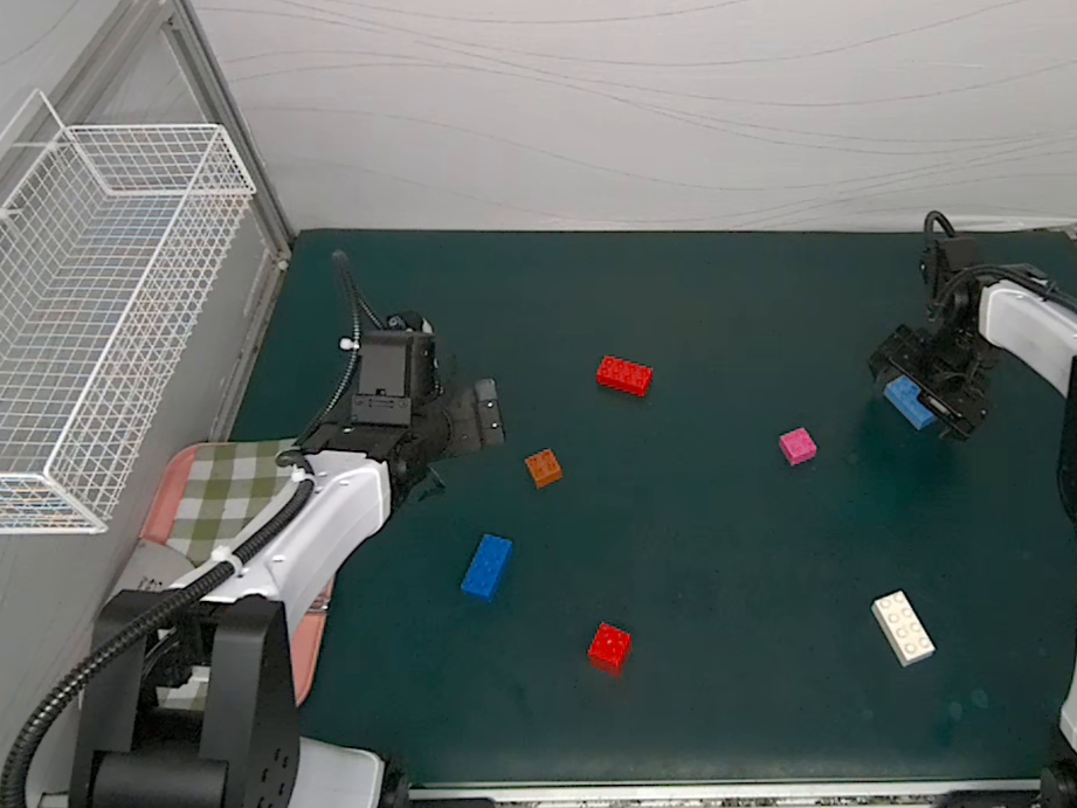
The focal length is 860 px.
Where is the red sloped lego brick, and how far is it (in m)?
(632, 378), 1.065 m
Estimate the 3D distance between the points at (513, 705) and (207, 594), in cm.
44.5
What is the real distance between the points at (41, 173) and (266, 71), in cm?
36.1
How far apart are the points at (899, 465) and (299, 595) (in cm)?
72.3
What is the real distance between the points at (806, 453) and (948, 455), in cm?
17.3
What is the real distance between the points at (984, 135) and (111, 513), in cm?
107.7
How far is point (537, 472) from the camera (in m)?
0.97
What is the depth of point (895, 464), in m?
1.04
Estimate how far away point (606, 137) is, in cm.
114.1
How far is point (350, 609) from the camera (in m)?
0.89
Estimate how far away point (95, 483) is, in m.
0.59
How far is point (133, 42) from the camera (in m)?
0.87
